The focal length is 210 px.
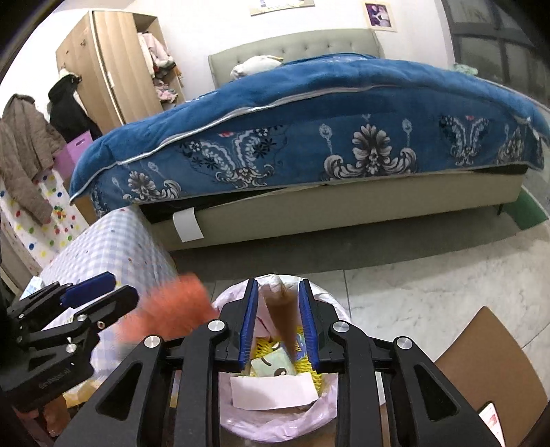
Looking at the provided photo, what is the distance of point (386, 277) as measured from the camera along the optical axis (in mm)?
604

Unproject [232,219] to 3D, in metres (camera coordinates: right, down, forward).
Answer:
(-0.132, -0.043, 0.606)

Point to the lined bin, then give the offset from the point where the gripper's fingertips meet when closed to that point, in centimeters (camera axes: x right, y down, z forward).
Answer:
[275,413], offset (-0.6, 29.8, 16.2)

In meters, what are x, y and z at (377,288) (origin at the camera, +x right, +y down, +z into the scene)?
(0.307, 0.168, 0.587)

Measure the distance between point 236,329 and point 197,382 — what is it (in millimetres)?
31

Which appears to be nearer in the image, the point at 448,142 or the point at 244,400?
the point at 244,400

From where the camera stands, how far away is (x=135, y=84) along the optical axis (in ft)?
3.889

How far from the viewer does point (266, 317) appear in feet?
1.311

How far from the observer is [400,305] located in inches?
20.65

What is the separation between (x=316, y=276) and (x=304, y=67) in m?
0.600

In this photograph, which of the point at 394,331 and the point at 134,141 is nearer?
the point at 134,141

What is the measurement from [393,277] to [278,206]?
42.4 centimetres

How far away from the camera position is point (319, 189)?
52.9 cm

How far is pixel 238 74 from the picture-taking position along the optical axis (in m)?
1.577

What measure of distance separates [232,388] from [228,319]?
0.350 metres

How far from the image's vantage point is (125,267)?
326 mm

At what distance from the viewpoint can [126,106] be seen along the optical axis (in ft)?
3.753

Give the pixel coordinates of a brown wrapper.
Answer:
(284,313)

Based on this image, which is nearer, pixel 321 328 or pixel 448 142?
pixel 321 328
